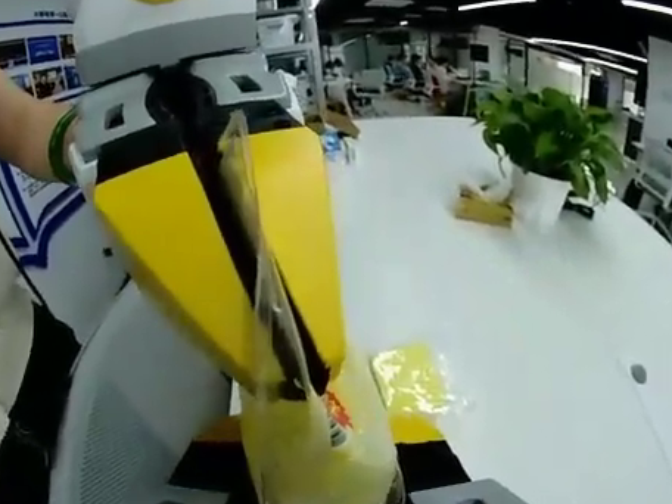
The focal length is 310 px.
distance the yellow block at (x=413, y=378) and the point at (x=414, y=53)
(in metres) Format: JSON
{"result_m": 5.96}

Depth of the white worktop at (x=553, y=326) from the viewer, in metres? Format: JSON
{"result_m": 0.39}

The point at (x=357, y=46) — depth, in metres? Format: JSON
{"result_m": 4.84}

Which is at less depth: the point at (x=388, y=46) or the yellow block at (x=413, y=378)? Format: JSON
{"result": "yellow block at (x=413, y=378)"}

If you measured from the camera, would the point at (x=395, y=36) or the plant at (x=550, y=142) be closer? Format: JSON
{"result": "plant at (x=550, y=142)"}

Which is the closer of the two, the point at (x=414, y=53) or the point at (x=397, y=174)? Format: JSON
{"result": "point at (x=397, y=174)"}

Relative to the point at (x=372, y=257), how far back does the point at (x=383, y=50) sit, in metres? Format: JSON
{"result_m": 4.25}

